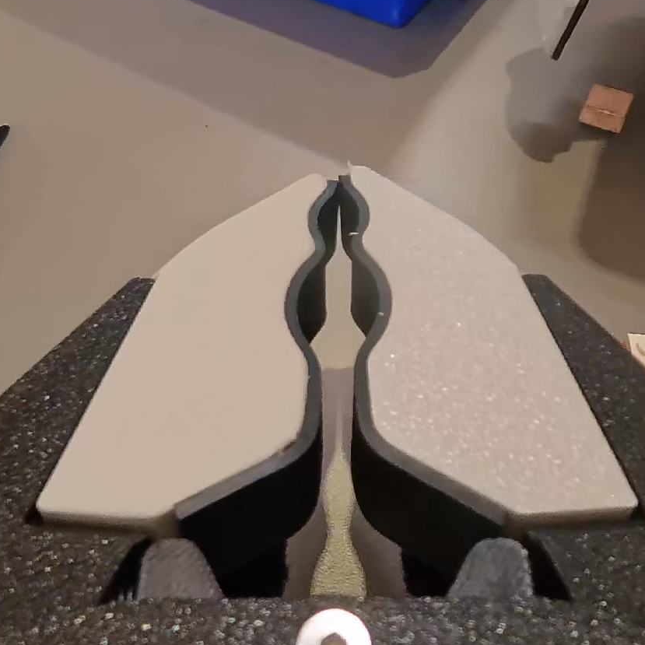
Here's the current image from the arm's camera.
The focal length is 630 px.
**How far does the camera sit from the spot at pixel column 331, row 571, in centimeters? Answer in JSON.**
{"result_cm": 16.4}

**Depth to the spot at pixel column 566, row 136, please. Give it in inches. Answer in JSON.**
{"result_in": 9.2}

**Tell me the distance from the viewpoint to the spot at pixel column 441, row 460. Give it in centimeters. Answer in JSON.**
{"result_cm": 7.2}

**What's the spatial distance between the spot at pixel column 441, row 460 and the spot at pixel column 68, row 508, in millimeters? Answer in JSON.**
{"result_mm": 39}

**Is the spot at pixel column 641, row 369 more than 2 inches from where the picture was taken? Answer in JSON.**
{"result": true}

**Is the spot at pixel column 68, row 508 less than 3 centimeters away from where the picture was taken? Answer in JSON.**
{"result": false}

